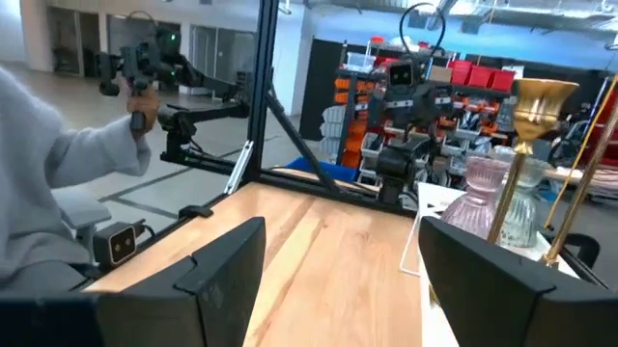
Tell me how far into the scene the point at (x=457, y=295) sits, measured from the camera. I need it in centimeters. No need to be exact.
8 cm, roughly.

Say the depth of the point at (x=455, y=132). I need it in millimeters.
It's roughly 2091 mm from the lens.

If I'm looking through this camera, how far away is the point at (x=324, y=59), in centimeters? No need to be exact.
About 414 cm from the camera.

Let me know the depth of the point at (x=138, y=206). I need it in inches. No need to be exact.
86 in, roughly.

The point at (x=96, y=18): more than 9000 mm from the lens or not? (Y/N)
N.

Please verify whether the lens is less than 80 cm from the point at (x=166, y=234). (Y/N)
Y.

